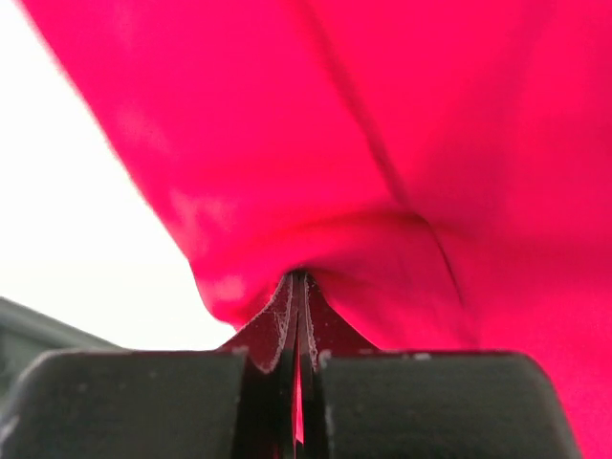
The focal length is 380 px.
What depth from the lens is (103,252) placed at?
19.3 centimetres

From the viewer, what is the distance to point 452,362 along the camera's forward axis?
0.033 metres

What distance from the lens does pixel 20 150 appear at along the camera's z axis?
0.612ft

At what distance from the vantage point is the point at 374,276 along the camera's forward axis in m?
0.141

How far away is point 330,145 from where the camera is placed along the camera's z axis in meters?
0.132

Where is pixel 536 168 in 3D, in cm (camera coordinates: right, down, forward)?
(7.3, -1.9, 11.6)

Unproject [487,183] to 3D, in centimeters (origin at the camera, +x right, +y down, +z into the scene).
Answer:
(6.0, -1.6, 12.2)

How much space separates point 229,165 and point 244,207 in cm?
1.7

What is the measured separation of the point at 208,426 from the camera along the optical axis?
0.030 metres

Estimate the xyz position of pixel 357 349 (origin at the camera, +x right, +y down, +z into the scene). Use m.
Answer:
(0.011, 0.025, 0.077)

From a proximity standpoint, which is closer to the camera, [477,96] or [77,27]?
[477,96]

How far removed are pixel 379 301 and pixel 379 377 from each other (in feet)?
0.379

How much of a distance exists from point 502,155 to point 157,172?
130 mm

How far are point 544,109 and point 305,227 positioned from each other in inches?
3.34

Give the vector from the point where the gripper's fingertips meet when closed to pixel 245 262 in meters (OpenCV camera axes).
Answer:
(-0.022, -0.008, 0.002)

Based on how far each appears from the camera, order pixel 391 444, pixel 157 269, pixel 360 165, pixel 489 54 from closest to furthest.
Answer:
pixel 391 444 → pixel 489 54 → pixel 360 165 → pixel 157 269

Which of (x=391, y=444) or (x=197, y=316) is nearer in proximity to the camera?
(x=391, y=444)

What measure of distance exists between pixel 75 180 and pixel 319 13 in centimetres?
14.0

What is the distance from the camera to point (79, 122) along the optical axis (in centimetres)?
16.5

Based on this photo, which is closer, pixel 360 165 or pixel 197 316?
pixel 360 165

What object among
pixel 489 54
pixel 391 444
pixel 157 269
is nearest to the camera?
pixel 391 444

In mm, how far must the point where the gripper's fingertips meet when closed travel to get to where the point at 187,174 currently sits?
62

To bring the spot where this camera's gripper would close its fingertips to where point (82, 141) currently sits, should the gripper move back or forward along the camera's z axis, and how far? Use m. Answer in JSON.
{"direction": "forward", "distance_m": 0.019}

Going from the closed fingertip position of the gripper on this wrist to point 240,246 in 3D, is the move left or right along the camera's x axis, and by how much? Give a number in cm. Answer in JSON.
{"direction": "left", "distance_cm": 2.4}

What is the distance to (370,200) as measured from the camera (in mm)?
136

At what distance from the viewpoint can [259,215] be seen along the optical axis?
0.473 ft

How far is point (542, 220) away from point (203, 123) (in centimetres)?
12.3
